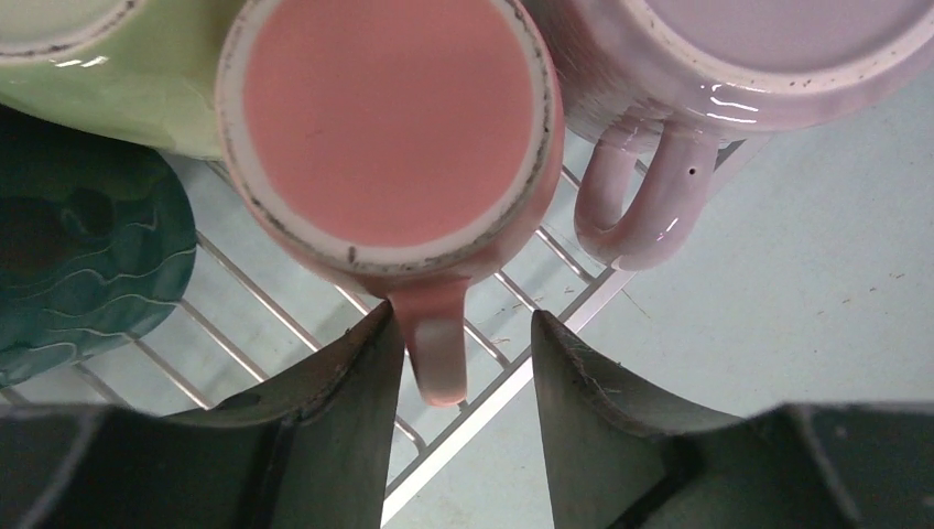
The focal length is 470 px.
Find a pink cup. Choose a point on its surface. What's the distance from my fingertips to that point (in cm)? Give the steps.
Where the fingertips would meet: at (464, 323), depth ≈ 14.9 cm
Pink cup: at (390, 99), depth ≈ 7.8 cm
Ahead = object depth − fingertip depth = 7.8 − 14.9 = -7.1 cm
Right of the fingertips ≈ -1.2 cm
Down from the fingertips ≈ -4.5 cm
Straight-line distance = √(ahead² + right² + down²) = √((-7.1)² + (-1.2)² + (-4.5)²) = 8.5 cm
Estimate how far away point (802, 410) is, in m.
0.034
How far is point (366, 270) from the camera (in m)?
0.081
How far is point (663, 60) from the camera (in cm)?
9.8
